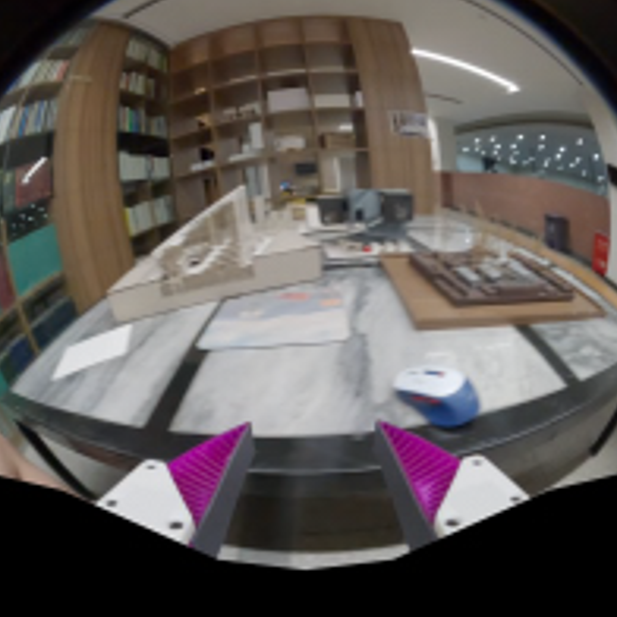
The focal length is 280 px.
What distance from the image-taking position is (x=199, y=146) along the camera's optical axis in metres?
3.011

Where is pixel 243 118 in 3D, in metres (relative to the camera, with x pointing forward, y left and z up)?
(2.387, 0.686, 2.071)

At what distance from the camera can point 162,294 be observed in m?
0.587

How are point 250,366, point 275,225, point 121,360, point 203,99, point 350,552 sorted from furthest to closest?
1. point 203,99
2. point 275,225
3. point 350,552
4. point 121,360
5. point 250,366

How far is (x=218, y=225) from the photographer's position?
64.6 cm

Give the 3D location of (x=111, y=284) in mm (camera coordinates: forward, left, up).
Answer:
(1629, 1434, 190)

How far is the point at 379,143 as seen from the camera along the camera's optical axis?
2412 millimetres

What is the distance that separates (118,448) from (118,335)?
1.182 feet

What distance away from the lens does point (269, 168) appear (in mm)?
2744

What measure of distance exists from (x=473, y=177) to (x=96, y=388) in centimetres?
739.6

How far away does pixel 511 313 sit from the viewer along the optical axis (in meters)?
0.415

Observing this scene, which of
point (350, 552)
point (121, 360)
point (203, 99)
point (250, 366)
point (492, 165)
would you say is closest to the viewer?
point (250, 366)

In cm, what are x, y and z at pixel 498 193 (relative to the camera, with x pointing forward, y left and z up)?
(455.0, -418.3, 258.3)

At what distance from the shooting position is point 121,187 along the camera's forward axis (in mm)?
1844

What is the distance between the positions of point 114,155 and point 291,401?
2360 millimetres

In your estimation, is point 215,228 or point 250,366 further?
point 215,228

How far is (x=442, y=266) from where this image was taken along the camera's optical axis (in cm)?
62.2

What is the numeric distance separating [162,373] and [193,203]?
3322 mm

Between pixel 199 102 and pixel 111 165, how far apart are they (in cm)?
166.0

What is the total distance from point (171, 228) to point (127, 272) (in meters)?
1.151

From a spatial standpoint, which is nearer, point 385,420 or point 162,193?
point 385,420

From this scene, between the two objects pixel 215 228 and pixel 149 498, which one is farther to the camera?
pixel 215 228

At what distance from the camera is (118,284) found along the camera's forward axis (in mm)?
584
